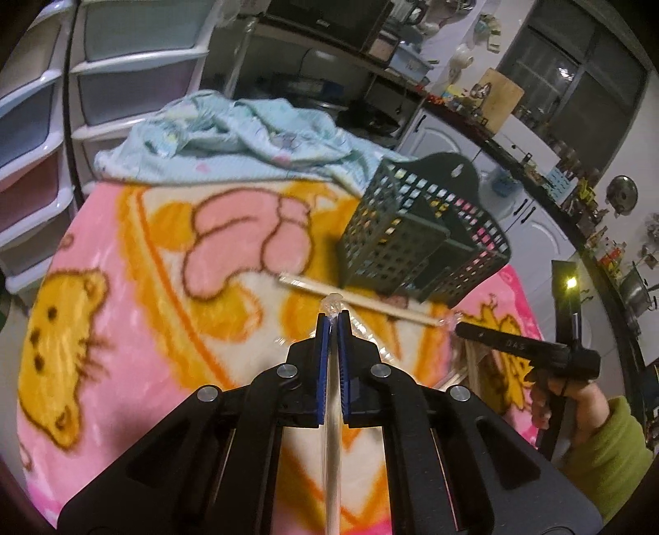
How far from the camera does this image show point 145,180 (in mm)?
235

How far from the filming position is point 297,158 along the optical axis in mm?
350

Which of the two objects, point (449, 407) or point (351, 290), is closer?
point (449, 407)

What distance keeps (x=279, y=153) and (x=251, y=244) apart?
174 millimetres

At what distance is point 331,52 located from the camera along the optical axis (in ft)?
1.834

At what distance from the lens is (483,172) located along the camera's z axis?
1158 millimetres

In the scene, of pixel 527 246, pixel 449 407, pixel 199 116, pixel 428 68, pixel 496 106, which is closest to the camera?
pixel 449 407

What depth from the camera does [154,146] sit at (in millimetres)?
265

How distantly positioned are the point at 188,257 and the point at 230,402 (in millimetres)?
184

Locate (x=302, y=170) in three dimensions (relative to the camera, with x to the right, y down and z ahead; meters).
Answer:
(-0.040, -0.140, 0.369)

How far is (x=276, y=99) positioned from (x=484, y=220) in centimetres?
44.0

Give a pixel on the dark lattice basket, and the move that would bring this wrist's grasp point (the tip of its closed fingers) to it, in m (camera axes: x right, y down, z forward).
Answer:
[424,239], offset (0.087, -0.056, 0.088)

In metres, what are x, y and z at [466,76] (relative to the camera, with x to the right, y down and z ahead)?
(1.038, -1.404, 1.317)

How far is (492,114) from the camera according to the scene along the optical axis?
1321mm

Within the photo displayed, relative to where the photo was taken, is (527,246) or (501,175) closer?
(501,175)

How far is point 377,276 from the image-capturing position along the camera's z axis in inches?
10.18

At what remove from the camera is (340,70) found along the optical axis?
108.7 centimetres

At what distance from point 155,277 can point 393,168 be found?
0.248m
